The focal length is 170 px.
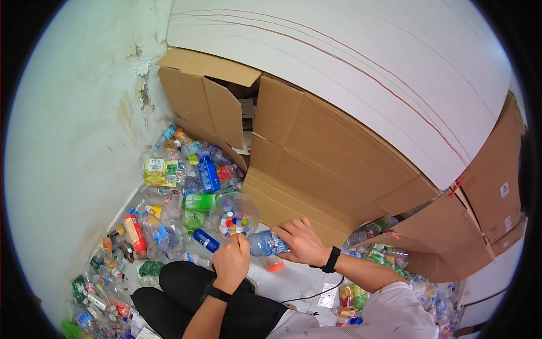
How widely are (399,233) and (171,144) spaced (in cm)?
121.2

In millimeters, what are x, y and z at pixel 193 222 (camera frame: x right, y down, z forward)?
(-378, 249, 785)

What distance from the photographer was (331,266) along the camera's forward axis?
344 mm

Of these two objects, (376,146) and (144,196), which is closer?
(376,146)

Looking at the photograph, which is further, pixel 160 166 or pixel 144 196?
pixel 144 196

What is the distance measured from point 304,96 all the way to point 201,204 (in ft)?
2.16

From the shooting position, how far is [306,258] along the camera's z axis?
359mm

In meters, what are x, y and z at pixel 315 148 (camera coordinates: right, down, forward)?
(0.158, -0.082, 0.567)

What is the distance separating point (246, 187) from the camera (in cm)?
92.3

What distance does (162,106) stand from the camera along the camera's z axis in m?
0.71

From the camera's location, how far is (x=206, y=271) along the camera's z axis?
1.649ft

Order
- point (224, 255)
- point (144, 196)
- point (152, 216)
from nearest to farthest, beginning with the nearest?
point (224, 255) < point (152, 216) < point (144, 196)

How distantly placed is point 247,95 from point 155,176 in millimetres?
595

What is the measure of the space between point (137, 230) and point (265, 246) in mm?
729

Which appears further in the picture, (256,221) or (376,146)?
(256,221)

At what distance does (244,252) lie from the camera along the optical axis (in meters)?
0.34

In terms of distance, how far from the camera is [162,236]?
0.64m

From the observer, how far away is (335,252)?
356 millimetres

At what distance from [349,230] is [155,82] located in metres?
1.24

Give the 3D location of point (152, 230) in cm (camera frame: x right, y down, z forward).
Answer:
(-57.8, 28.9, 68.1)

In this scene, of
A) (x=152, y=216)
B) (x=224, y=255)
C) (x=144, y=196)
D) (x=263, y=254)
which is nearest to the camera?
(x=224, y=255)

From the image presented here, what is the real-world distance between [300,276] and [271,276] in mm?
166

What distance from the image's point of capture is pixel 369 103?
1.142 feet
